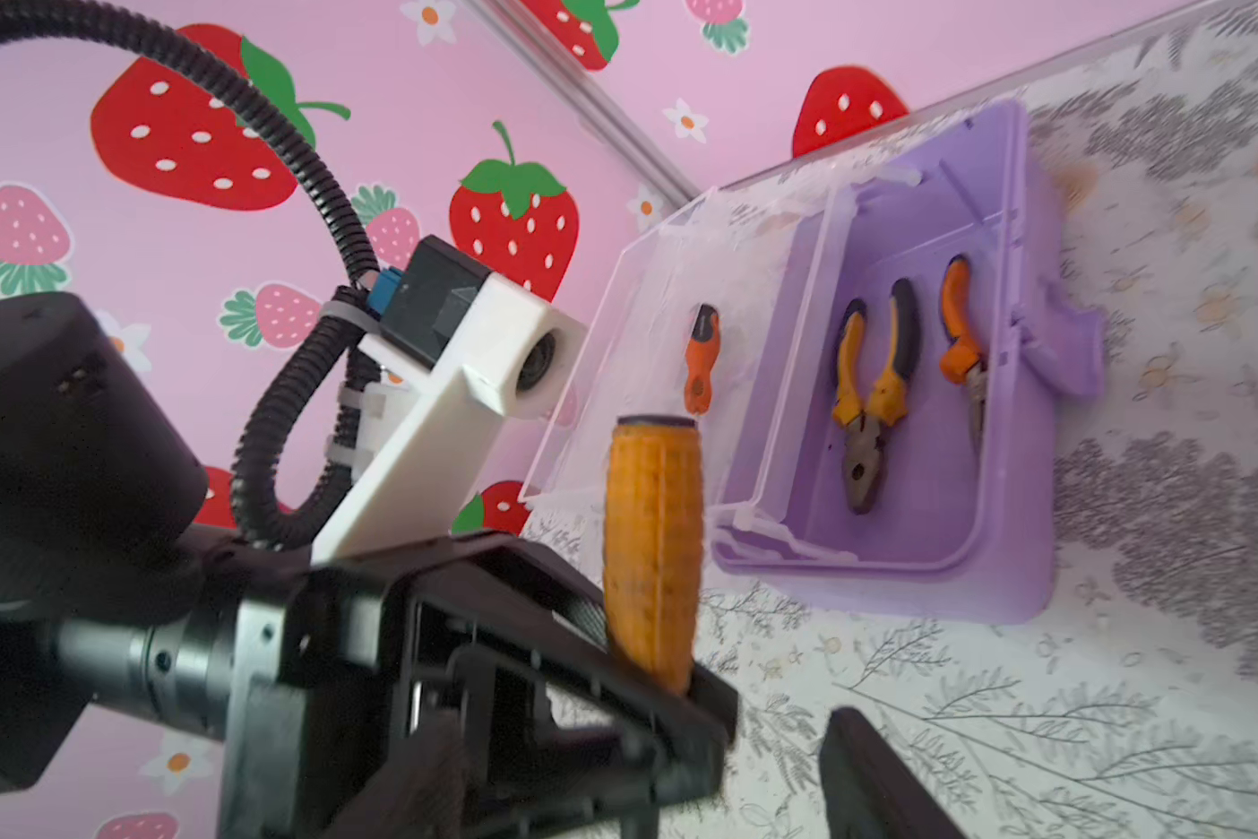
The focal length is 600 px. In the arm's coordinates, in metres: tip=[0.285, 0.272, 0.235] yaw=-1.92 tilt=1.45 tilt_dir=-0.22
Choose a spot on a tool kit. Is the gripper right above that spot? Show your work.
Tool kit: pixel (900, 342)
Spot straight below the gripper: below the picture
Offset right in the picture ≈ 0.040 m
Offset up in the picture ≈ 0.284 m
Picture right, in the arm's axes = (cos(yaw), sin(yaw)) = (cos(-1.92), sin(-1.92)) = (-0.342, -0.940)
Picture up, in the arm's axes = (-sin(yaw), cos(yaw)) = (0.940, -0.342)
Move = offset right · picture right + offset up · picture up = 0.040 · (-0.342, -0.940) + 0.284 · (0.940, -0.342) = (0.253, -0.135) m
Target = tip + move = (0.285, 0.272) + (0.253, -0.135) = (0.538, 0.137) m
Distance to move = √(0.253² + (-0.135)²) = 0.287 m
Lined up (within 0.02 m)? 0.287 ≥ 0.02, so no
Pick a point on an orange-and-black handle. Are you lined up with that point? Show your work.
Orange-and-black handle: pixel (702, 339)
Spot straight below the gripper: below the picture
Offset right in the picture ≈ -0.059 m
Offset up in the picture ≈ 0.319 m
Picture right, in the arm's axes = (cos(yaw), sin(yaw)) = (cos(-1.92), sin(-1.92)) = (-0.342, -0.940)
Picture up, in the arm's axes = (-sin(yaw), cos(yaw)) = (0.940, -0.342)
Move = offset right · picture right + offset up · picture up = -0.059 · (-0.342, -0.940) + 0.319 · (0.940, -0.342) = (0.320, -0.054) m
Target = tip + move = (0.285, 0.272) + (0.320, -0.054) = (0.605, 0.218) m
Distance to move = √(0.320² + (-0.054)²) = 0.325 m
Lined up (within 0.02 m)? 0.325 ≥ 0.02, so no
